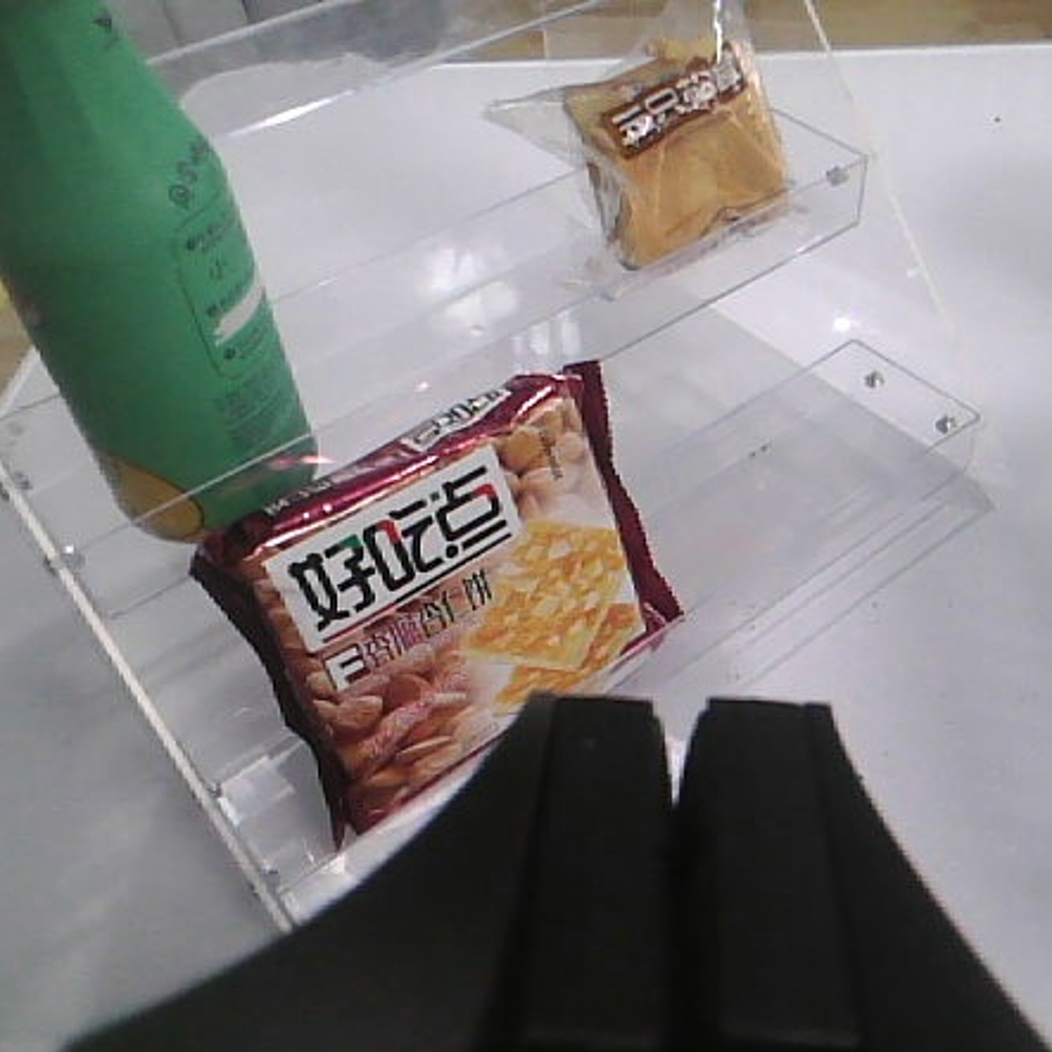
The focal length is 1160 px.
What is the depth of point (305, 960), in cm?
7.4
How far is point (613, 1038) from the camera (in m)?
0.07
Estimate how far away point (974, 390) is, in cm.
58.0
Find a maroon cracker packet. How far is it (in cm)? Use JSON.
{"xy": [454, 582], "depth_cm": 38.2}
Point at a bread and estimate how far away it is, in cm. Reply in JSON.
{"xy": [680, 148], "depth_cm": 43.6}
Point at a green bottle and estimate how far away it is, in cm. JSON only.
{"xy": [136, 264], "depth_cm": 31.0}
